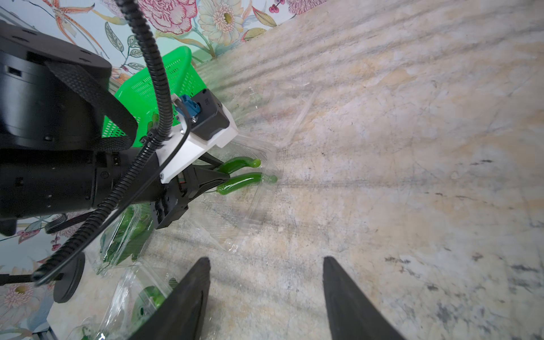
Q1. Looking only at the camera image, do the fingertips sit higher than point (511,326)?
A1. yes

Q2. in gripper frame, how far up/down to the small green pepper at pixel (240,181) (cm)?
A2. down by 6.0

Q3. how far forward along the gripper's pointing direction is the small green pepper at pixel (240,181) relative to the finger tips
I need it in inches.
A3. 7.0

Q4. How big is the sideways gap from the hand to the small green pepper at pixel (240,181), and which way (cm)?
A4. left by 3.8

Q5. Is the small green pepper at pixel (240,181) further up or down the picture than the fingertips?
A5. up

